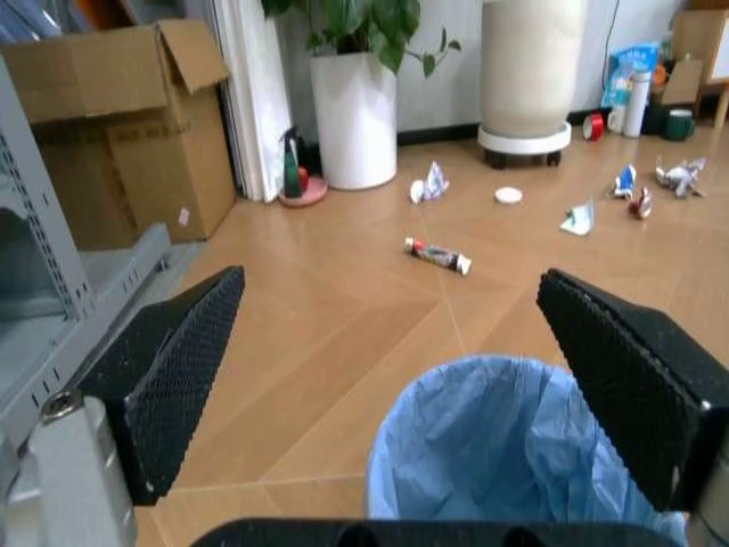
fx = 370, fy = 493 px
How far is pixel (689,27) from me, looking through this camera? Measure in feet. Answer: 6
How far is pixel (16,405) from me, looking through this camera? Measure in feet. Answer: 2
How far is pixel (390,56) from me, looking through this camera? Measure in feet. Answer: 4
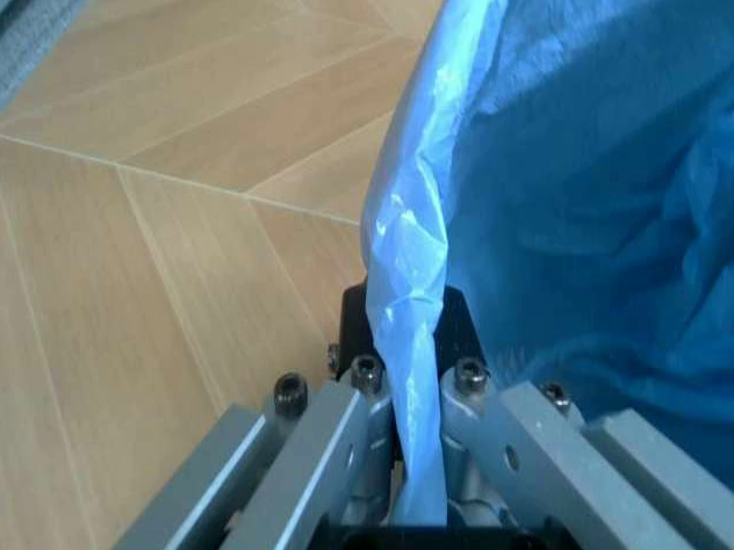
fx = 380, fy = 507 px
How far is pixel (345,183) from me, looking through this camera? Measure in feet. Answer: 2
